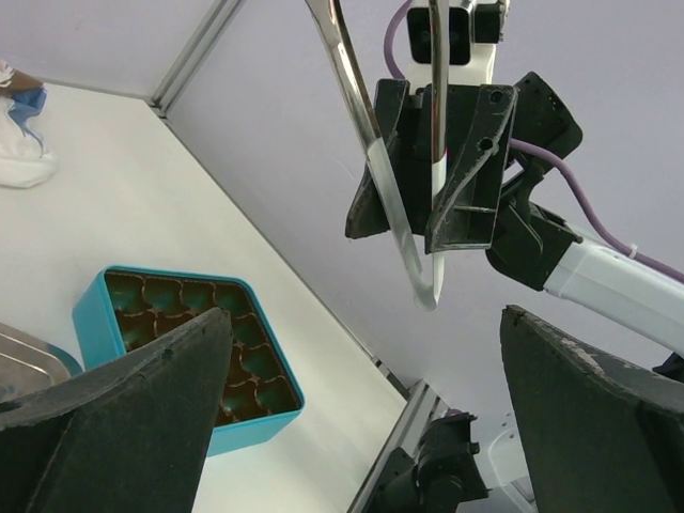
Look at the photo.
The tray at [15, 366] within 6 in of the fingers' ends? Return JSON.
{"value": false}

